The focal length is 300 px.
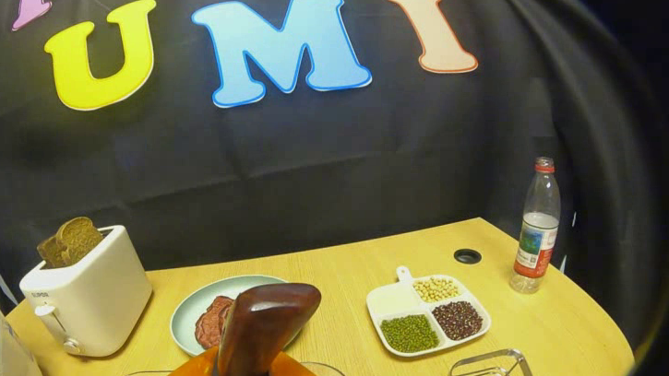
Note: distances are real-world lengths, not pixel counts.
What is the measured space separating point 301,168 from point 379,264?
0.28 meters

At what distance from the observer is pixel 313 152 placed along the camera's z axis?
2.124ft

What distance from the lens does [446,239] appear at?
0.64 meters

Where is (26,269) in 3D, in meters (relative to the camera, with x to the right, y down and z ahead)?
(-0.999, 0.290, 0.540)

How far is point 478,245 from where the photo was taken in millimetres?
587

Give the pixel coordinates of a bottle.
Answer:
[536,231]

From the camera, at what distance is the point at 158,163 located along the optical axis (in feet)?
1.95

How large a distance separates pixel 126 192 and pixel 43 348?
47.0 centimetres

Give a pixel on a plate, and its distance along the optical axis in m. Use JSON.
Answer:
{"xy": [197, 305], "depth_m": 0.424}

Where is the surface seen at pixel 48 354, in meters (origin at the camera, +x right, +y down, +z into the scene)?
(-0.461, 0.325, 0.242)

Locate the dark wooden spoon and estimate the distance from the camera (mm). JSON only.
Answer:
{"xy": [266, 323], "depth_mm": 77}

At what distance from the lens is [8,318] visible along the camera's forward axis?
0.30 metres

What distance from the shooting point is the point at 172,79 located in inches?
21.96

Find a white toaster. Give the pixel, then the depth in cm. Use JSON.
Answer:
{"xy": [90, 296], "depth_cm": 27.6}

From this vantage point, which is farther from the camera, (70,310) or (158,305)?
(158,305)

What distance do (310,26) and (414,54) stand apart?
25.4 cm

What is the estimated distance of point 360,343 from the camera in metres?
0.35

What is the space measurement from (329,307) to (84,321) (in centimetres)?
37.6

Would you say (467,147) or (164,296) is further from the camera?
(467,147)

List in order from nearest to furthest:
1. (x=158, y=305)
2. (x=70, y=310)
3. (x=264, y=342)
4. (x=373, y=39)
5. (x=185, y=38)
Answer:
(x=264, y=342), (x=70, y=310), (x=158, y=305), (x=185, y=38), (x=373, y=39)

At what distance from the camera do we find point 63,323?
23.5cm
